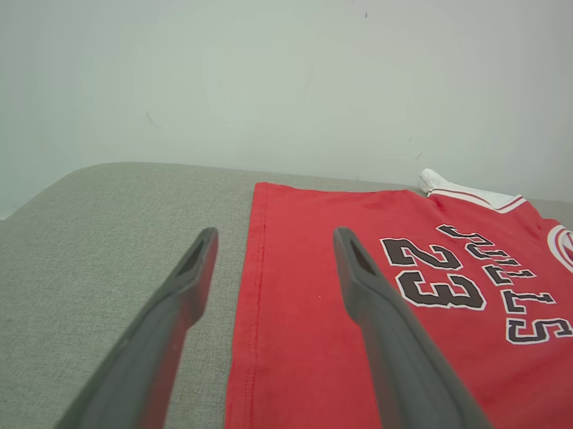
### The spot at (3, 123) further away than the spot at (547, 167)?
No

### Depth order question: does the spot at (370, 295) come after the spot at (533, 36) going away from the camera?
No

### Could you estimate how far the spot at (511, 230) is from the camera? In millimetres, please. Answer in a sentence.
The picture puts the spot at (511, 230) at a depth of 369 millimeters.

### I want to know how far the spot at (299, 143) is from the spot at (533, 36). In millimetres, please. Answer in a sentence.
Going straight from the spot at (299, 143) to the spot at (533, 36) covers 459 millimeters.

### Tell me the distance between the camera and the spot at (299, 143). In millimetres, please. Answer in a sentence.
The estimated depth of the spot at (299, 143) from the camera is 594 millimeters.

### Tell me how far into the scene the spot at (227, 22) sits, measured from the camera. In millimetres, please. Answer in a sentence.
The camera's distance to the spot at (227, 22) comes out to 473 millimeters.

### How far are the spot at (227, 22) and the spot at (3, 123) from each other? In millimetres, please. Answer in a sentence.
The vector from the spot at (227, 22) to the spot at (3, 123) has a length of 499 millimeters.

